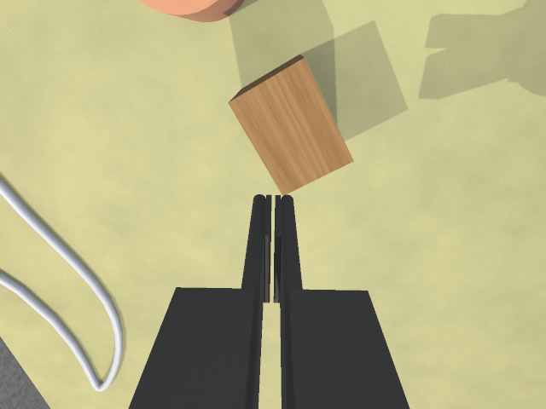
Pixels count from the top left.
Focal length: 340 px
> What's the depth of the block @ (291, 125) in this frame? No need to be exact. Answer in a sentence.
From the viewpoint of this photo, the block @ (291, 125) is 0.16 m away.
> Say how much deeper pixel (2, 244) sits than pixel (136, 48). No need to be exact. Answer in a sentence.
The distance from the camera to pixel (2, 244) exceeds that to pixel (136, 48) by 0.06 m.
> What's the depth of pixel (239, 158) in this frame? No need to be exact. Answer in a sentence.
Looking through the camera, pixel (239, 158) is about 0.22 m away.
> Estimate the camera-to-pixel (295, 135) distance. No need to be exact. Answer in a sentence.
Along the camera's viewing axis, pixel (295, 135) is 0.16 m out.
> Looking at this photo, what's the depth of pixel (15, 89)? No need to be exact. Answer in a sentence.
The depth of pixel (15, 89) is 0.21 m.
